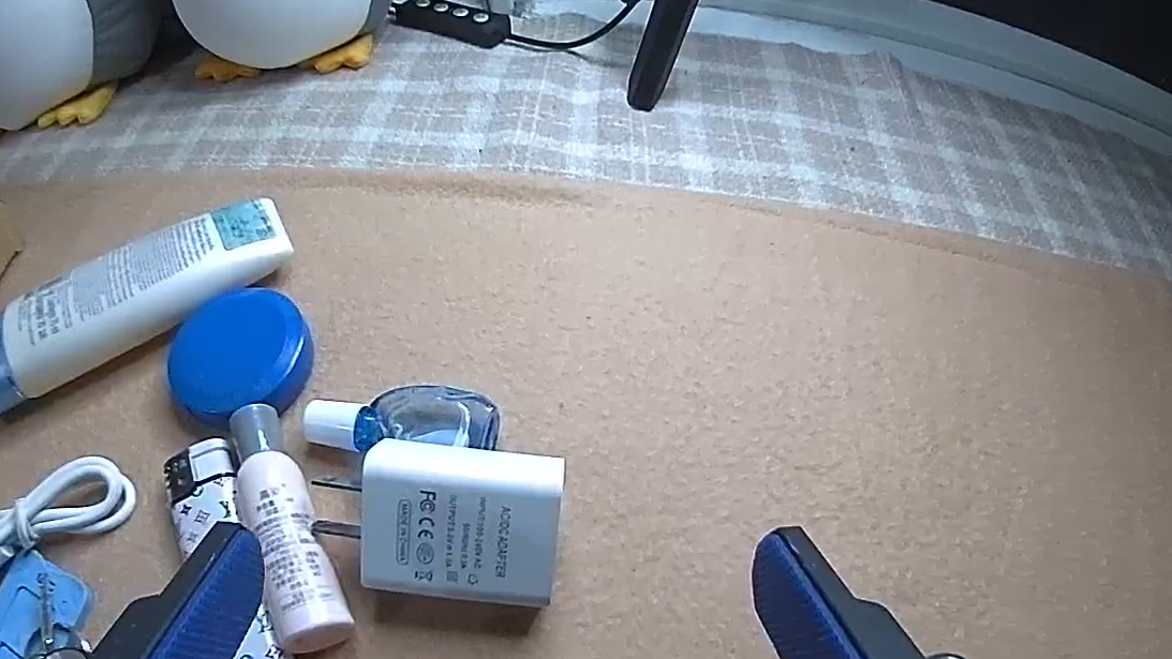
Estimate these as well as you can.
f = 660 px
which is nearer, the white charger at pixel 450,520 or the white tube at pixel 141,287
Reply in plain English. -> The white charger is nearer the lens.
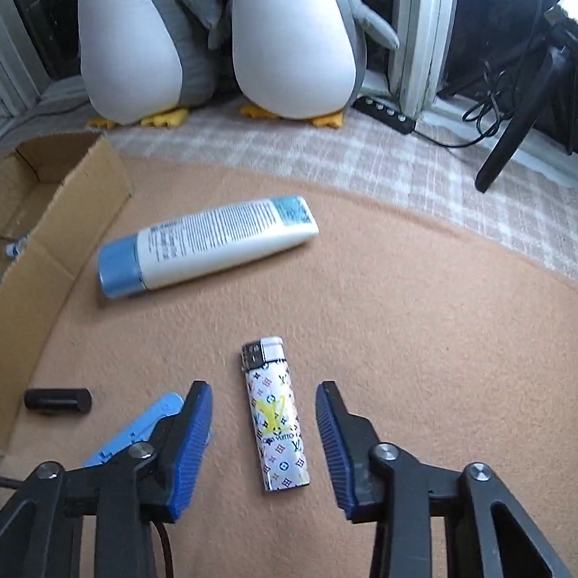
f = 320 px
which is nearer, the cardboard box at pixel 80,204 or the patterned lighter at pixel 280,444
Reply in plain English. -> The patterned lighter is nearer the lens.
